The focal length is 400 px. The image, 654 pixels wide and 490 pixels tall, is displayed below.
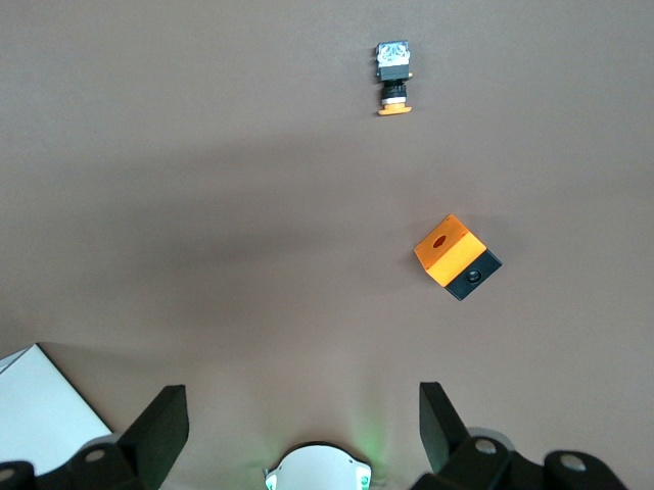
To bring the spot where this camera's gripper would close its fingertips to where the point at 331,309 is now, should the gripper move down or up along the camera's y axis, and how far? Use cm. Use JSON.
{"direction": "down", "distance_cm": 3.4}

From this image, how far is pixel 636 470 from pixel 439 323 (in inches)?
19.81

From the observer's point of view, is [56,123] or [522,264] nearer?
[56,123]

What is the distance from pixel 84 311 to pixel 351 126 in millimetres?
469

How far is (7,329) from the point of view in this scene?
58.8 centimetres

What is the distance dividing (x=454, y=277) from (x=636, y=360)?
1.291 ft

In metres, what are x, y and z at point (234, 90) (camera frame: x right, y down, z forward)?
(-0.113, -0.187, 0.471)

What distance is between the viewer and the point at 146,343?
1.975 feet

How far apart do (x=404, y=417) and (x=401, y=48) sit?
1.833ft

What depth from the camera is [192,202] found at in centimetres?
52.2

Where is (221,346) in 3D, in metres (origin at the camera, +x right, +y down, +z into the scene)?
(-0.166, 0.154, 0.606)

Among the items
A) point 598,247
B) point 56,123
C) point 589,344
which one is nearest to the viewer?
point 56,123

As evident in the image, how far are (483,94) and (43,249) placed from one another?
2.023 ft

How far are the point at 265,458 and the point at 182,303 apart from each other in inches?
13.07

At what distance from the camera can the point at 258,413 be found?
2.155ft

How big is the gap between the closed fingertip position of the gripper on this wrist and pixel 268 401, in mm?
530

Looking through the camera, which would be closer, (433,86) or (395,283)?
(433,86)

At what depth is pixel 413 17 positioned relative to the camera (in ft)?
1.46

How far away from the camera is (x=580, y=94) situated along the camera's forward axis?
477 mm

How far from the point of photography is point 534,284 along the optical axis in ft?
1.88

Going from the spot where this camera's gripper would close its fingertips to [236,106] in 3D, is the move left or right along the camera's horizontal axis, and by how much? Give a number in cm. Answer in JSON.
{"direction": "left", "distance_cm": 10.2}

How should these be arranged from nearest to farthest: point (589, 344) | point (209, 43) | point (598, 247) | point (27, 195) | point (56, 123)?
point (209, 43)
point (56, 123)
point (27, 195)
point (598, 247)
point (589, 344)

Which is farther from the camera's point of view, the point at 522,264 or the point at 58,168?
the point at 522,264

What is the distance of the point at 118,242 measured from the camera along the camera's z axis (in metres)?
0.54

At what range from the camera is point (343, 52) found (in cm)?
45.7

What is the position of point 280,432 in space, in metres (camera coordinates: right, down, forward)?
(-0.084, 0.318, 0.673)

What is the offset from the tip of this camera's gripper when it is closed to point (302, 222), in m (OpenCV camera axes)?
(-0.025, -0.093, 0.370)
